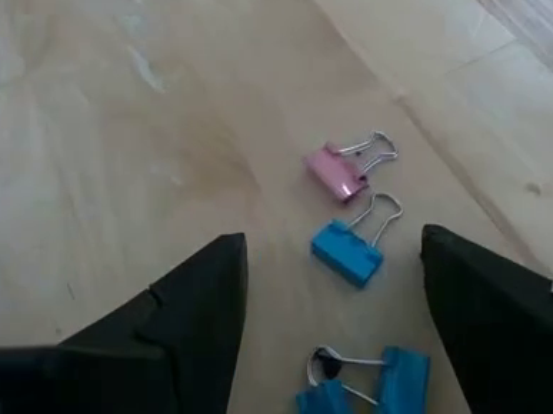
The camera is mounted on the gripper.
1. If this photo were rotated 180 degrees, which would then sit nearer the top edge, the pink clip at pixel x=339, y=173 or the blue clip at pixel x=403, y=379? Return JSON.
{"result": "the blue clip"}
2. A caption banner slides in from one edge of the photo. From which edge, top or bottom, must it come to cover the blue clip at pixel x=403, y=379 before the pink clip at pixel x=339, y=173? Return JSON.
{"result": "bottom"}
